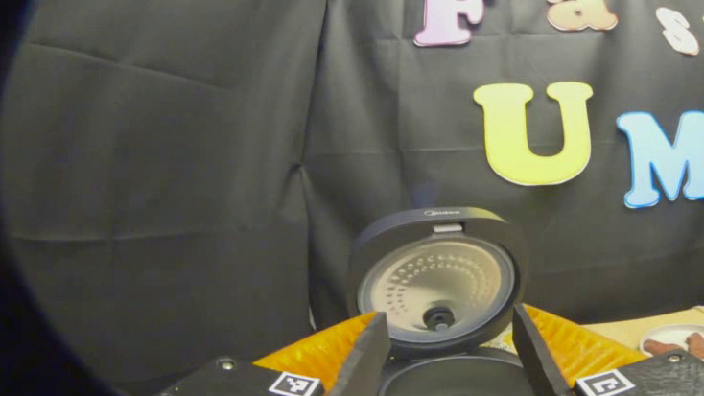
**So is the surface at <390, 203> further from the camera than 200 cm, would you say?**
No

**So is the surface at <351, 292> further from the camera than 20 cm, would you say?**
Yes

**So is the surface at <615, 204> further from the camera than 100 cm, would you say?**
No

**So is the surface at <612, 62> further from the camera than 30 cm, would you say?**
Yes

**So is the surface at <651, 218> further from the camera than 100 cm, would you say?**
No

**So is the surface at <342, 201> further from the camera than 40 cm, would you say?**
Yes

